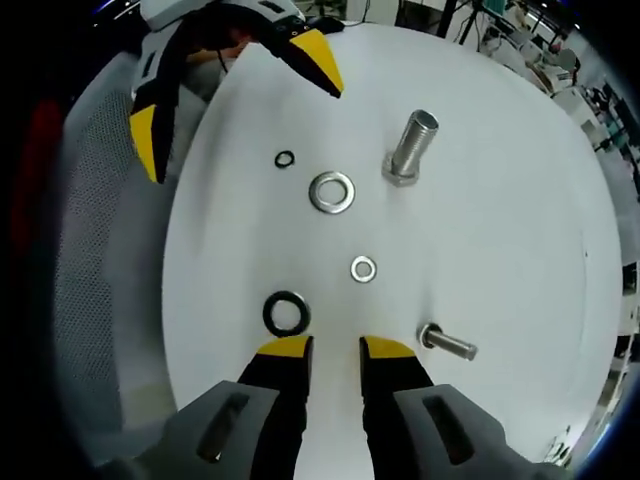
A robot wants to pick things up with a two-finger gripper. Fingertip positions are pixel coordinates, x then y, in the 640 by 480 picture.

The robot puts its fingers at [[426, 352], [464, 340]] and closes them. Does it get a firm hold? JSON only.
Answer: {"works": true}

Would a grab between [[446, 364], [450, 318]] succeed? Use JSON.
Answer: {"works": true}

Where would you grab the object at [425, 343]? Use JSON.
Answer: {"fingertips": [[435, 363], [457, 320]]}

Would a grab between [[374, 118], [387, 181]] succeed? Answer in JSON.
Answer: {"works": false, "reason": "slips"}

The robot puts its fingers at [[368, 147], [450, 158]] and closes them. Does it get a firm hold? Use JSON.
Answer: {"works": true}

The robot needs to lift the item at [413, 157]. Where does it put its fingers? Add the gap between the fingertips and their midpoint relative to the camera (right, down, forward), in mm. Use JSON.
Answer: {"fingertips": [[399, 118], [422, 179]], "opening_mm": 56, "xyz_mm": [59, -70, 131]}

